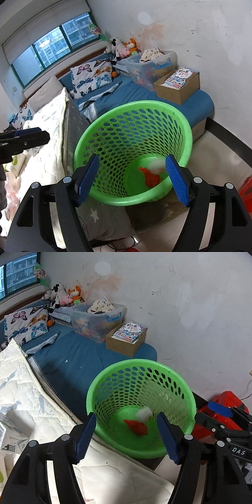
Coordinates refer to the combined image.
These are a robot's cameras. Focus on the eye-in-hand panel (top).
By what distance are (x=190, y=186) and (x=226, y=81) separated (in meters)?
0.72

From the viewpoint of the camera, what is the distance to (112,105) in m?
0.94

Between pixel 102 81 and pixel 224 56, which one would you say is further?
pixel 102 81

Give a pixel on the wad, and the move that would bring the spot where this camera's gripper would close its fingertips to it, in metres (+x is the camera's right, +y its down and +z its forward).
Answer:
[156, 164], offset (0.107, 0.109, 0.295)

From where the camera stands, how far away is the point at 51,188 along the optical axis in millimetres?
69

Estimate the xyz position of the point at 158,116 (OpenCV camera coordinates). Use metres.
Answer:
(0.088, -0.027, 0.314)

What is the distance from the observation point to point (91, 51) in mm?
1940

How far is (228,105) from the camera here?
52.5 centimetres

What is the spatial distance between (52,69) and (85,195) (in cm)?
255.5

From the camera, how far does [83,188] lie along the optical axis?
2.93 inches

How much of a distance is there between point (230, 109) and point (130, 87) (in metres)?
0.84

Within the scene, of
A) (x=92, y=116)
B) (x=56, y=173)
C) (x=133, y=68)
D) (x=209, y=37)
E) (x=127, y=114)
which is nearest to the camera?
(x=56, y=173)

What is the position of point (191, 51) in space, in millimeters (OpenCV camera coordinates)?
(421, -487, 573)

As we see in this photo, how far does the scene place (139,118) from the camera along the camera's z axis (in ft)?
1.17

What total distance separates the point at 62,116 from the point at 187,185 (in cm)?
43.5

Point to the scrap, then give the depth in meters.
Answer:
(150, 177), 0.375 meters

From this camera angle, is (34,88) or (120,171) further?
(34,88)

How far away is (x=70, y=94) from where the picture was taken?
1.57 m

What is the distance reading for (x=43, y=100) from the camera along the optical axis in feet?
4.53
